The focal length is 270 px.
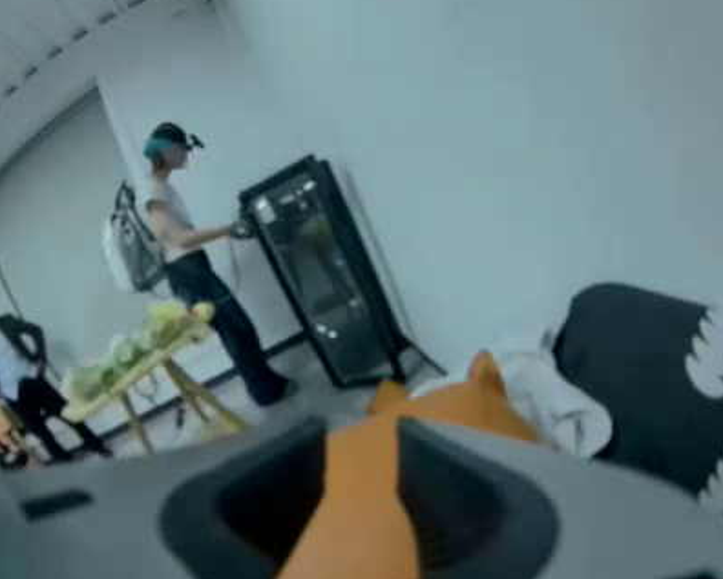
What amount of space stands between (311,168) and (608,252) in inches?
33.93

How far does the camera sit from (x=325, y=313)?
120.3cm

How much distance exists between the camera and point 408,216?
0.708m

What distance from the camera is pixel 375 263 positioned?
117.5cm

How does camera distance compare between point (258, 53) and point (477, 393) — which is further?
point (258, 53)

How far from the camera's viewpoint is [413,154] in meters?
0.539

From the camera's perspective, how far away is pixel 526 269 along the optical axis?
1.316 ft

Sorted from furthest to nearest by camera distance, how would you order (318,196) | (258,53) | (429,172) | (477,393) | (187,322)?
(258,53) → (318,196) → (187,322) → (429,172) → (477,393)

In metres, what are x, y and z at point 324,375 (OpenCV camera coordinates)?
(-0.209, 0.485, 1.500)

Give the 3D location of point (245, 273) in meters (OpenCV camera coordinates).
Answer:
(-0.781, -0.109, 1.757)

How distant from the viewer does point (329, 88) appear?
2.373 feet

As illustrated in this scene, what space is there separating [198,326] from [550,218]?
2.687ft

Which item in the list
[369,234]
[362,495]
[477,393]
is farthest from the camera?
[369,234]

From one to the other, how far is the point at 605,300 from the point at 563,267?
0.095 meters

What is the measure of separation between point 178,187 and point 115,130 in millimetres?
650

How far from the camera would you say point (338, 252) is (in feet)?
3.383

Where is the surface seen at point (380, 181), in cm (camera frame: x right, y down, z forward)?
(5.7, -31.2, 75.9)

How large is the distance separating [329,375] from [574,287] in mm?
1171

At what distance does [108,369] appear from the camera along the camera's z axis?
1.791 ft

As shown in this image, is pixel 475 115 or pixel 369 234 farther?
pixel 369 234

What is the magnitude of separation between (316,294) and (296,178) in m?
0.490

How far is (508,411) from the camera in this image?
211mm

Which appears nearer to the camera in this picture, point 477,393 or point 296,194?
point 477,393
